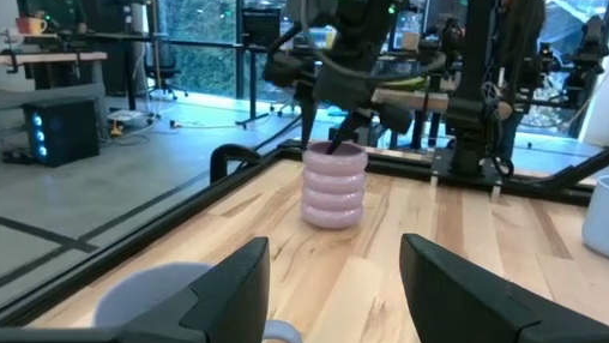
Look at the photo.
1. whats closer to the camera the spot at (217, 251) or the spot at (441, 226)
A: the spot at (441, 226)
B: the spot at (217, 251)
B
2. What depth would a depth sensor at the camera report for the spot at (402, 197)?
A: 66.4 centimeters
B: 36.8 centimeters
A
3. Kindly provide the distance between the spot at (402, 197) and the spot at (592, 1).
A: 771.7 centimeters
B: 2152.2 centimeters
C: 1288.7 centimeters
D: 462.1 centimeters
D
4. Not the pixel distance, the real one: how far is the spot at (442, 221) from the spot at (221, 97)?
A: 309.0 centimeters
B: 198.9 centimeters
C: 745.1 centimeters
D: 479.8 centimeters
D
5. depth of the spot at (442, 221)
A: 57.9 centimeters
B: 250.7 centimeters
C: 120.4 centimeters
A
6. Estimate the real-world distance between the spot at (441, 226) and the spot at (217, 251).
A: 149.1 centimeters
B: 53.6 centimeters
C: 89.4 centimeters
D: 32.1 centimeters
D
